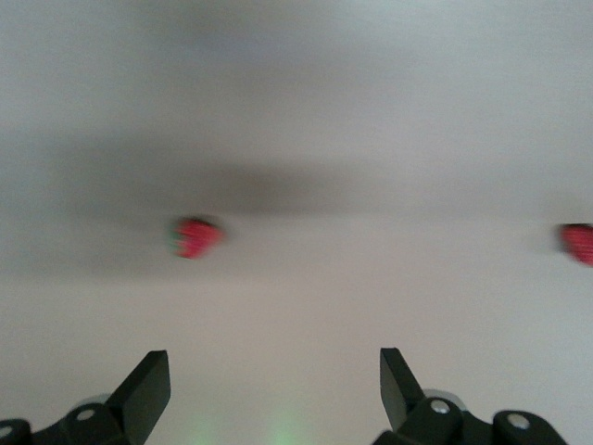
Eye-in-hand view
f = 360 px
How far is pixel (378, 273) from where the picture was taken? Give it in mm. 319 mm
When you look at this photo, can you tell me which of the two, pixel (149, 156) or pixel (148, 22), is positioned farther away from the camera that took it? pixel (149, 156)
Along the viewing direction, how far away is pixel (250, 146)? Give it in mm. 254 mm
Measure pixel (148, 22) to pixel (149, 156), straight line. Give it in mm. 87 mm
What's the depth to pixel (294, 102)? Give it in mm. 237 mm
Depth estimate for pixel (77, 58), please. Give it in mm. 223 mm
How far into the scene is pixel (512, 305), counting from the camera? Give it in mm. 341 mm
